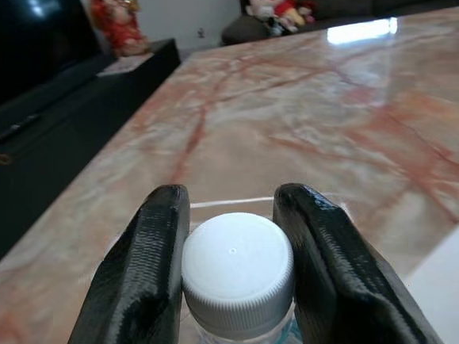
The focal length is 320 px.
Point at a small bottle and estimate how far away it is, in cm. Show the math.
Position in the image: (238, 255)
Edges: (185, 297), (294, 283)
Apparent span = sqrt((294 - 185)**2 + (297 - 283)**2) = 110 px
True span ~ 2.6 cm
Distance = focal length * true span / apparent span = 320 * 2.6 / 110 = 7.6 cm
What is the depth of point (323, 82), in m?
0.483
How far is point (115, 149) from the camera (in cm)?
46.1
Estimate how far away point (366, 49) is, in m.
0.562
